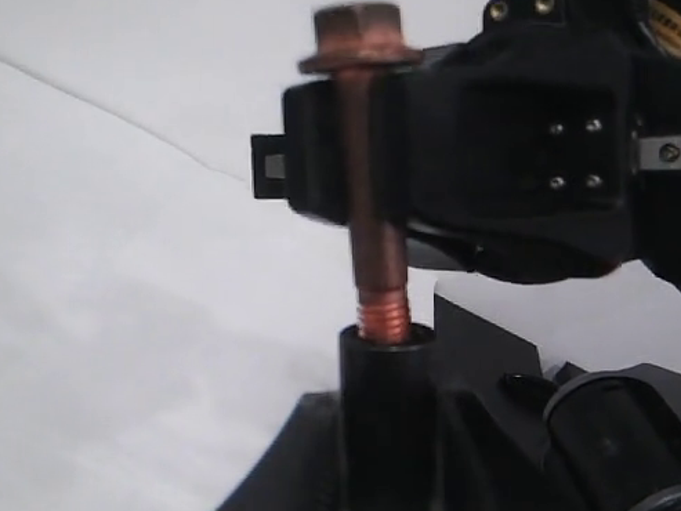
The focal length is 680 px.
* **sensor-to-point at (86, 178) distance:** 604 mm
* **the point at (32, 247) z-depth:** 510 mm
* **proximity winner the point at (260, 406) vs the point at (602, 286):** The point at (260, 406)
* **distance from camera to the point at (17, 268):** 488 mm
* **direct distance the point at (562, 330)–the point at (602, 286):** 69 mm
* **the point at (562, 330) range from camera:** 724 mm
* **point-to-point distance the point at (17, 268)–the point at (79, 257):** 46 mm
